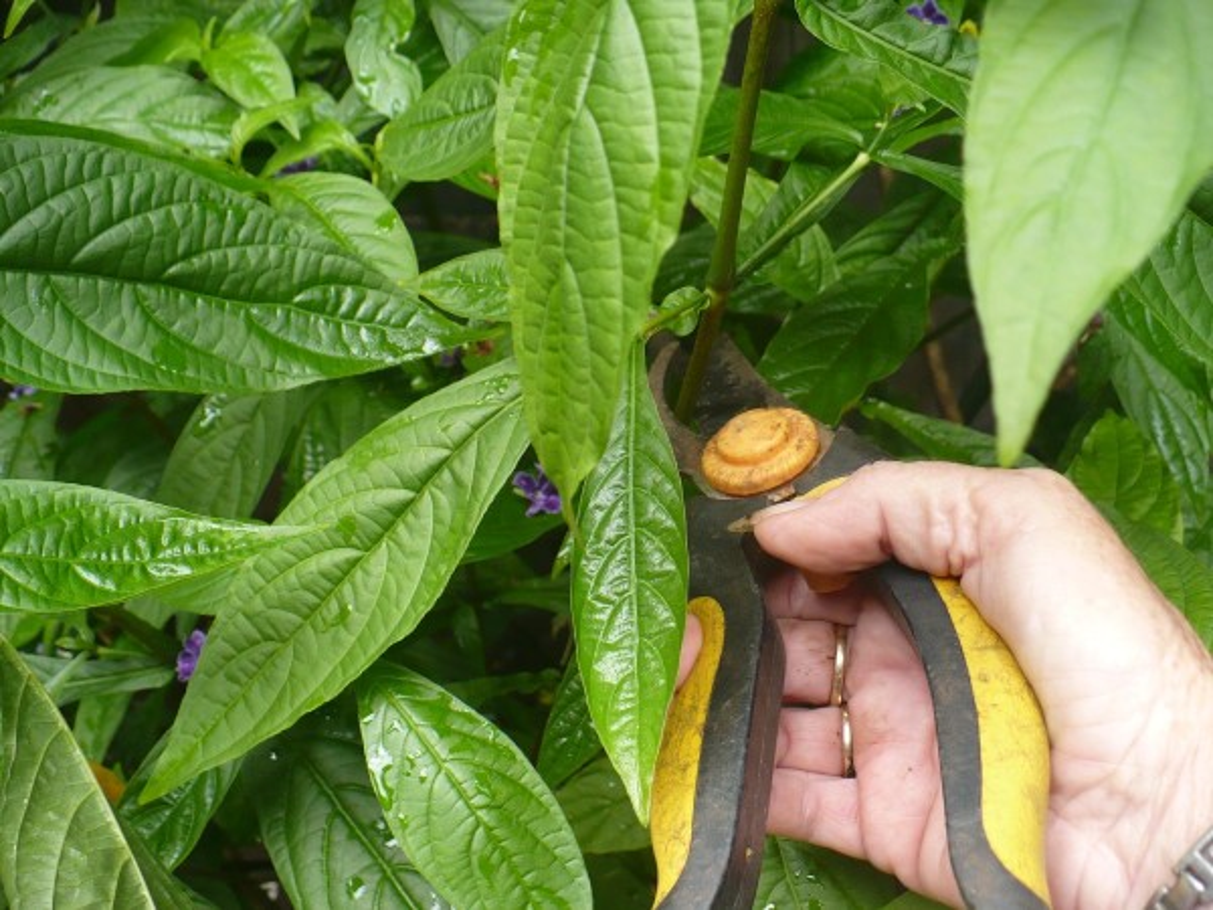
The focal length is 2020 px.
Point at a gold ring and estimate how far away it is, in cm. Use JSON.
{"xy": [840, 664], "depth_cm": 47.4}
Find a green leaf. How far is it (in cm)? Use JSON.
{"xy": [629, 587], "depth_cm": 39.9}
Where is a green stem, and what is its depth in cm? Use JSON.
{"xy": [805, 215], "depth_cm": 46.2}
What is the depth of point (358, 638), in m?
0.408
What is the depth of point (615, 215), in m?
0.315
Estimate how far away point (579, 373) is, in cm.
31.5
